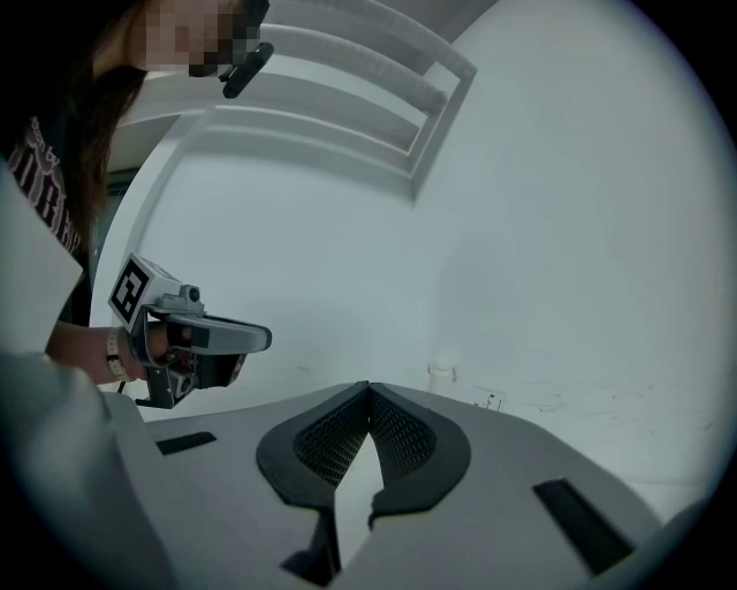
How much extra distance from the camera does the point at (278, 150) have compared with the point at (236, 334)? 0.338 metres
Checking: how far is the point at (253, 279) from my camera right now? 0.400 metres
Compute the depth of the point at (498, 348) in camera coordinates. 0.338 metres
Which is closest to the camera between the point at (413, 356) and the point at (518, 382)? The point at (518, 382)
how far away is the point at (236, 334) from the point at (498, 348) 0.469 metres
